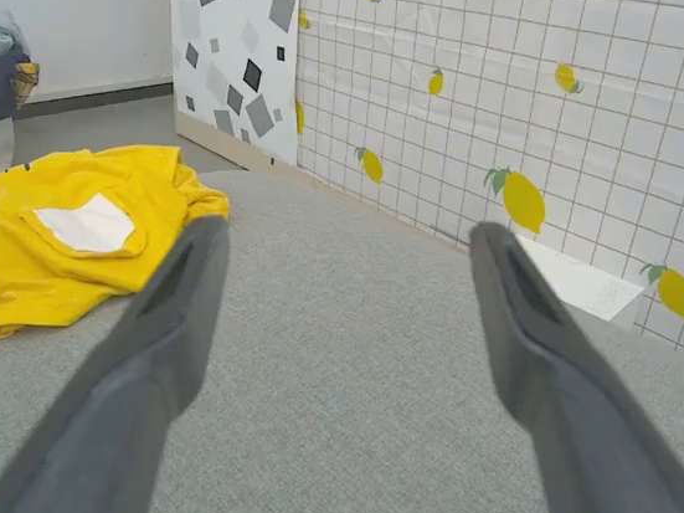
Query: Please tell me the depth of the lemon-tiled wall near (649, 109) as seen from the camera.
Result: About 826 millimetres.
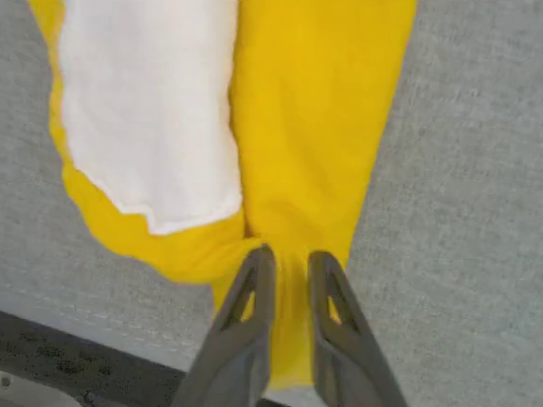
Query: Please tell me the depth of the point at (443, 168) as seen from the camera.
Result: About 112 millimetres.
